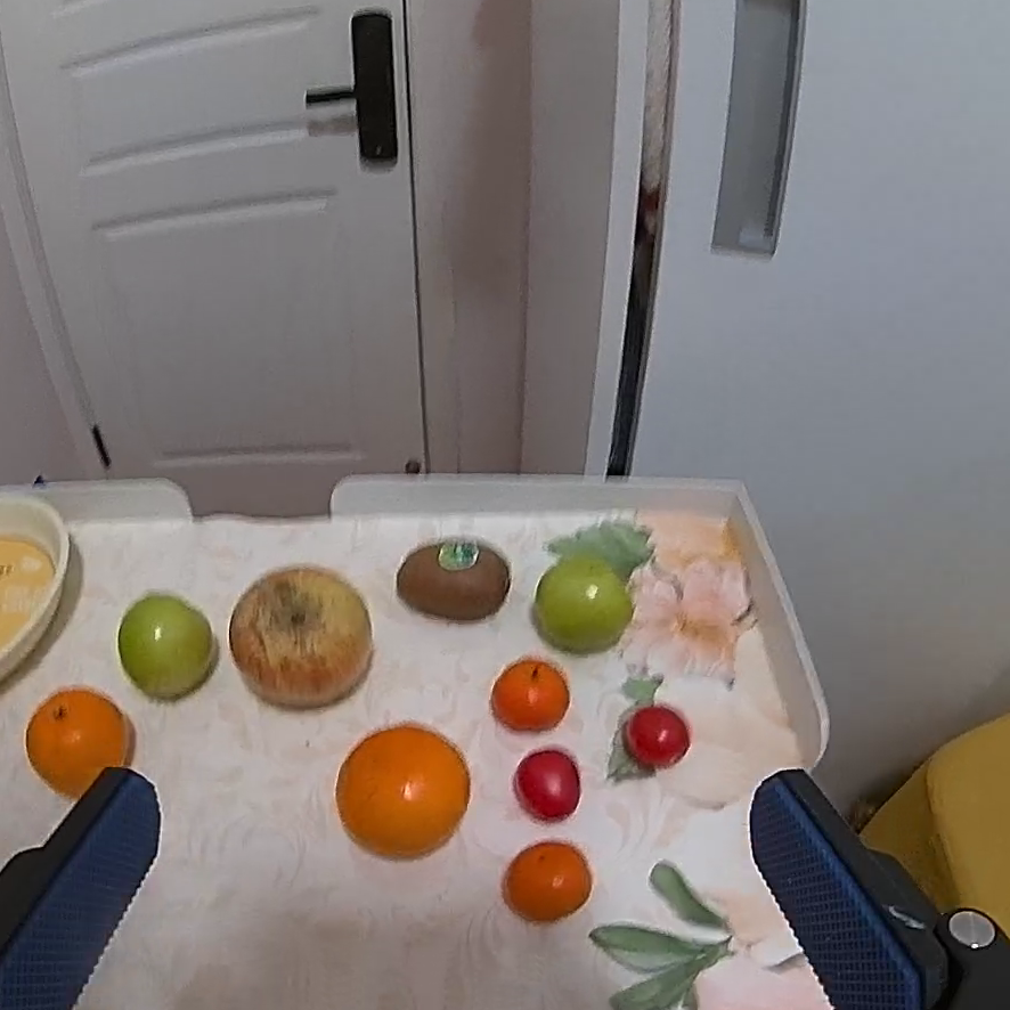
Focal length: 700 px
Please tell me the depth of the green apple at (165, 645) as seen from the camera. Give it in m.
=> About 0.344 m.
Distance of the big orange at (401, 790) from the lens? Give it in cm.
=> About 27.6 cm.
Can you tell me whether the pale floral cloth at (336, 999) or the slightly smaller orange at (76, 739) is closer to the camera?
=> The pale floral cloth.
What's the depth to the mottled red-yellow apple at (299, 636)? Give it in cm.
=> About 33.0 cm.
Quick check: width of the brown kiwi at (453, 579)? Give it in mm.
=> About 65 mm.
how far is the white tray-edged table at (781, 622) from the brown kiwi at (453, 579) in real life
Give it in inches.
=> About 7.3 in.
